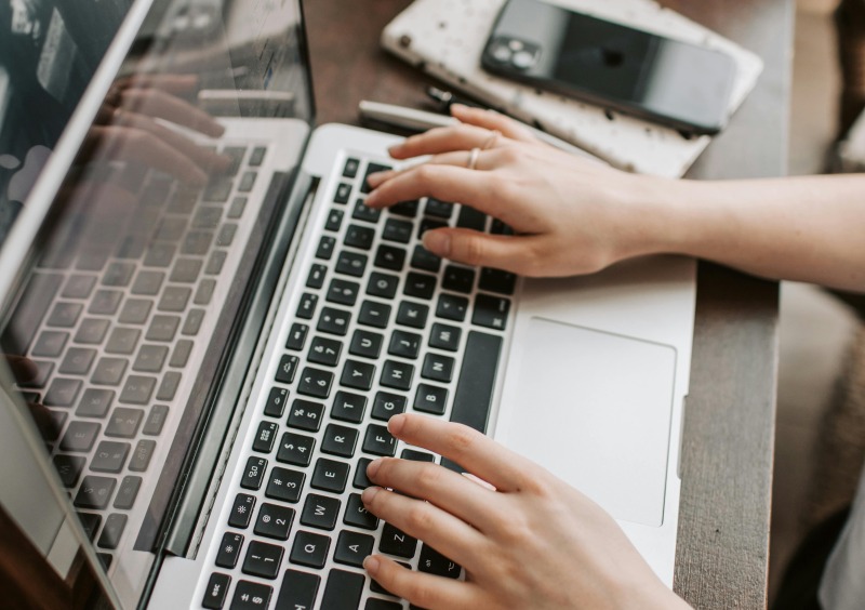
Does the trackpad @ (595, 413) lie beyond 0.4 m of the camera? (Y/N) Y
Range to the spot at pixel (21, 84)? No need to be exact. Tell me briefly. The depth of the spot at pixel (21, 84) is 0.54 m.
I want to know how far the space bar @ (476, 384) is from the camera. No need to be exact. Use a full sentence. The image puts the space bar @ (476, 384) at a depth of 0.61 m.
